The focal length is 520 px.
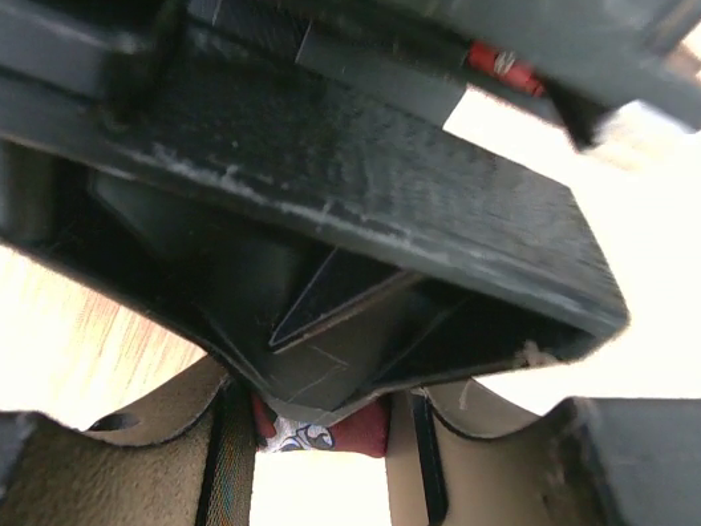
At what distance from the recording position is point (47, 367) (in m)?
0.153

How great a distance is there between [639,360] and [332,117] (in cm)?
14.8

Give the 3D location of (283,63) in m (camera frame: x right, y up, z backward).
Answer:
(-0.007, 0.019, -0.050)

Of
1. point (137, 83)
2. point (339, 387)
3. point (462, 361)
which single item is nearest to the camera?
point (137, 83)

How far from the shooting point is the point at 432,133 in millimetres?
54

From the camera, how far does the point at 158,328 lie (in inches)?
5.91

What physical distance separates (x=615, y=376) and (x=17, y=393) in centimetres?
18.1

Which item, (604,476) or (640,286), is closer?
(604,476)

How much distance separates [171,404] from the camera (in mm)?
85

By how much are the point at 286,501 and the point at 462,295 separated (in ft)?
0.405

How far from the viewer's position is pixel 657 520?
32 millimetres

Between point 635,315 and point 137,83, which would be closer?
point 137,83

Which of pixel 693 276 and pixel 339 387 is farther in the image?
pixel 693 276

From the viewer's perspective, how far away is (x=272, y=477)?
16.4 cm

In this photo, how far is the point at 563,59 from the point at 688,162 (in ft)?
0.430

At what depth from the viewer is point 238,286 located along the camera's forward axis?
0.073 m

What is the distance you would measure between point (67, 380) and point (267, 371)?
0.097 meters

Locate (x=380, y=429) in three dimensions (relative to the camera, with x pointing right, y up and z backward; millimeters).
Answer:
(7, -37, -118)

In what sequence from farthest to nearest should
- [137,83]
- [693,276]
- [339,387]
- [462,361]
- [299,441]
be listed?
[693,276]
[299,441]
[339,387]
[462,361]
[137,83]

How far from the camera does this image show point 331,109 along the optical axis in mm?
47

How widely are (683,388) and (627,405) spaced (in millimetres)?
151

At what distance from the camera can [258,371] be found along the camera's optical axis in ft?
0.293

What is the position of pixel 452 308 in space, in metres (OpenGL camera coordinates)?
(0.014, -0.006, -0.074)
